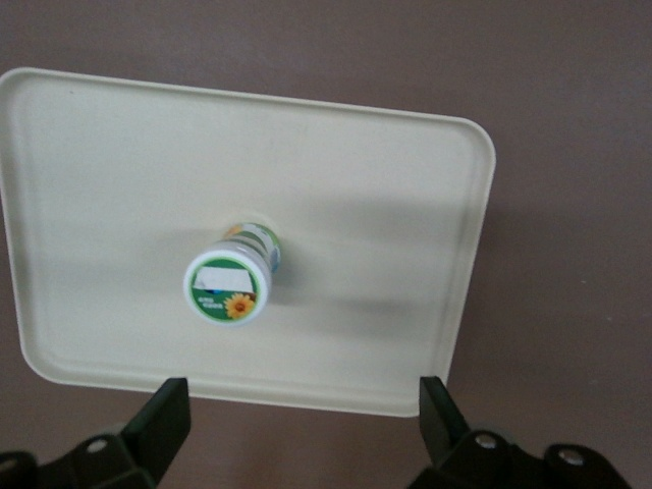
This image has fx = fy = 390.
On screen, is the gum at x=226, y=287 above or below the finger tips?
Above
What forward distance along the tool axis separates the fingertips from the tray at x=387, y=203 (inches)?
6.9 in
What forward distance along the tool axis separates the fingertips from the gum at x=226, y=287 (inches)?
3.9 in
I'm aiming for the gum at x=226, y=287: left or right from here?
Left
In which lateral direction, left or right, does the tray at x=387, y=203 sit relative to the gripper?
Right
